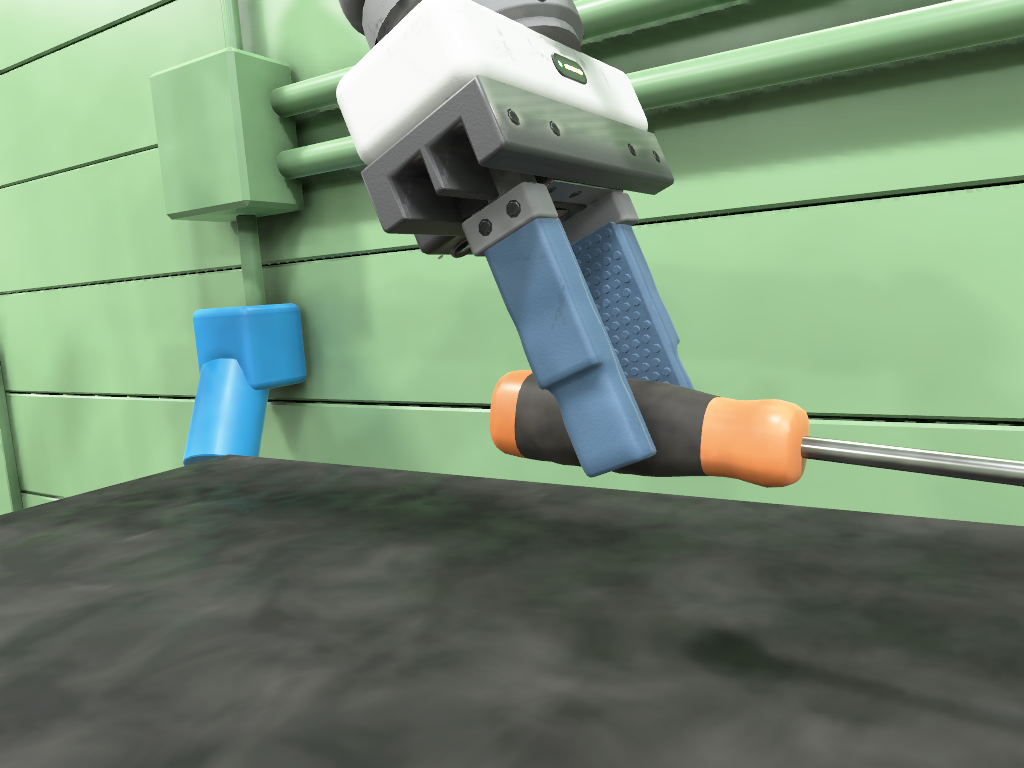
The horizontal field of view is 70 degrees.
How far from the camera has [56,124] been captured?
1.140 meters

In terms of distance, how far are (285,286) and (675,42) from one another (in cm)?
54.6

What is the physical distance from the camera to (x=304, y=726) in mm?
235

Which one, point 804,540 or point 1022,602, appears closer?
point 1022,602

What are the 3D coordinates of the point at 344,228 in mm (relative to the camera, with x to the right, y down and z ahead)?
(-197, -182, 865)

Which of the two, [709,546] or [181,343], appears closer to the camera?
[709,546]

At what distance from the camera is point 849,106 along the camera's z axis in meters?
0.576

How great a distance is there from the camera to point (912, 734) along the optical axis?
0.211 meters

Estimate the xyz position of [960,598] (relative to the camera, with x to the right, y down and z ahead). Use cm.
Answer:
(17.8, 8.5, 29.3)

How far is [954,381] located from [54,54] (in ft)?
4.172

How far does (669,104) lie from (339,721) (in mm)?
550

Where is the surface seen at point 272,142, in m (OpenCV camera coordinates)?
(-0.274, -0.276, 0.843)

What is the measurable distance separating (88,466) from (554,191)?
4.121 feet

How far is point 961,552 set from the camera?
33.9 centimetres

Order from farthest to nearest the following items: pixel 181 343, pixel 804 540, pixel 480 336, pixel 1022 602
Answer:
pixel 181 343, pixel 480 336, pixel 804 540, pixel 1022 602

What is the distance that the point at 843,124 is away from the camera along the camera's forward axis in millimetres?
580

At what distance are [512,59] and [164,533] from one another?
0.376 meters

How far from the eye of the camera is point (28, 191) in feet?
3.964

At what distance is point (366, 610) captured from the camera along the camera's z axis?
0.320m

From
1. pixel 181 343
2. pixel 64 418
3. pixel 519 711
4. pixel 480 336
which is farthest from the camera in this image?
pixel 64 418

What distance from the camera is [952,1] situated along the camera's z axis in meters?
0.505

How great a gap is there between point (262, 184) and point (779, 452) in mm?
768

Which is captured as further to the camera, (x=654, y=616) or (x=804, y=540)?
(x=804, y=540)
